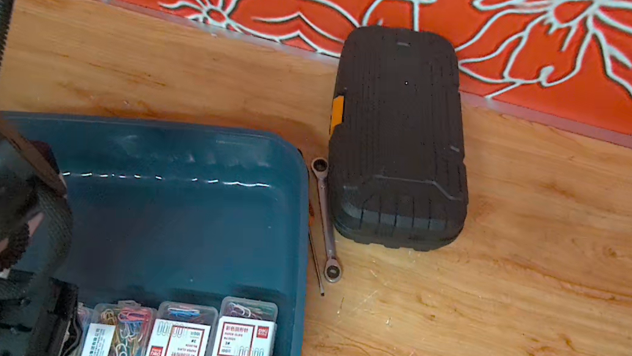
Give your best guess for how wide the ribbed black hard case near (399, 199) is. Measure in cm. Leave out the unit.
14.2

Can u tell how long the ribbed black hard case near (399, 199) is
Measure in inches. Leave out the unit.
9.9

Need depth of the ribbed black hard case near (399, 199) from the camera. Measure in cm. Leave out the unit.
40.0

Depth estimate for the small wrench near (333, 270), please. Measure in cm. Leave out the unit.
43.3

